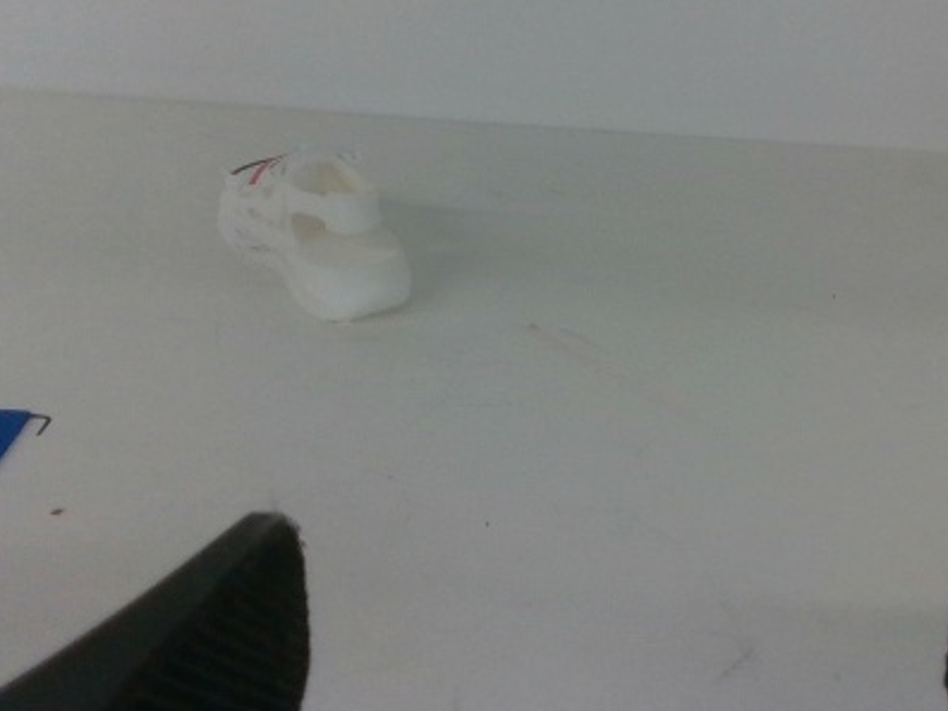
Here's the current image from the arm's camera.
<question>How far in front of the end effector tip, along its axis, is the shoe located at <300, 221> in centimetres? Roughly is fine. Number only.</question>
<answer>33</answer>
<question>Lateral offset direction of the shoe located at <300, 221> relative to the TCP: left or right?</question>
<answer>left</answer>
